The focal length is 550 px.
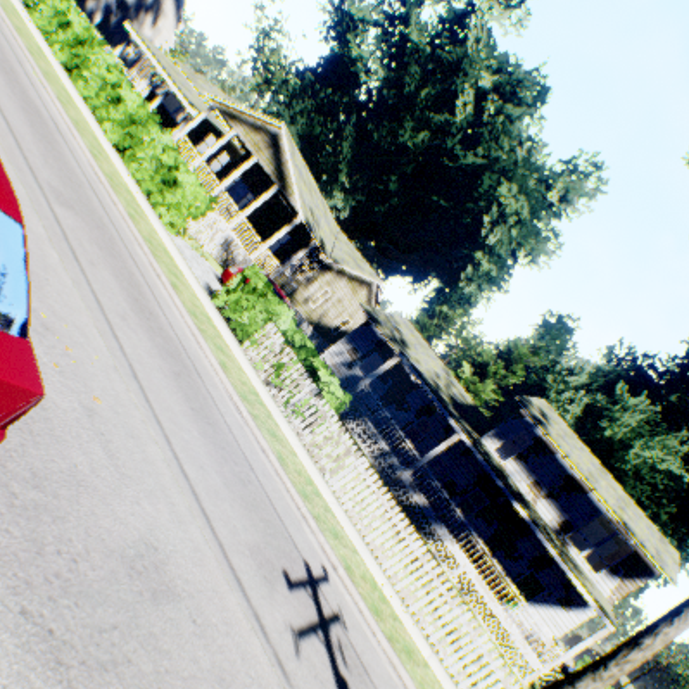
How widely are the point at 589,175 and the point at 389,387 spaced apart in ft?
126

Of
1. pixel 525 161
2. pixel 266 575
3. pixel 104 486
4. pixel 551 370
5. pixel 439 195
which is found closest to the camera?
pixel 104 486

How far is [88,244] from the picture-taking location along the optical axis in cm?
1028

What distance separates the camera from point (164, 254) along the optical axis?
15.4 m

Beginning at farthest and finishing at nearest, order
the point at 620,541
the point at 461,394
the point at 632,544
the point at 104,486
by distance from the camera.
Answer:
the point at 461,394 → the point at 620,541 → the point at 632,544 → the point at 104,486

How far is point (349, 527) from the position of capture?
13.0 m

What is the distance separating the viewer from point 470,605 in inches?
924

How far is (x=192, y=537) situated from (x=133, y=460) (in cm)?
113

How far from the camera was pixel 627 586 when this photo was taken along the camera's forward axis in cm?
2641

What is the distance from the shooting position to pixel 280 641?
623 cm

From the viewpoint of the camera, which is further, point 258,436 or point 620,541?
point 620,541

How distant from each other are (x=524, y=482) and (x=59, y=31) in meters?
29.6

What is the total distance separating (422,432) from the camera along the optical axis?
31966mm

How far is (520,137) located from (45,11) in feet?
167

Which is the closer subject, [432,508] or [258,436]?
[258,436]

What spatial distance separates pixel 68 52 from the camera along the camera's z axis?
74.7 ft

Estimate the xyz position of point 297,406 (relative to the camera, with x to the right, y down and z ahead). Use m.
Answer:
(-1.29, 1.76, 14.96)

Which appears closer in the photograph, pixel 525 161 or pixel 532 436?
pixel 532 436

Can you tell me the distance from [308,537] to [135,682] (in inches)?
248

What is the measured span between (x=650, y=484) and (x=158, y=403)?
43.0 m

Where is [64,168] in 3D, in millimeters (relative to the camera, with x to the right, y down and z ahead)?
(-6239, -3836, 12555)

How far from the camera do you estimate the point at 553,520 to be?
28261 mm

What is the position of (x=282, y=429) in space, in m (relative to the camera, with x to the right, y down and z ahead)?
(-1.58, 2.19, 13.71)
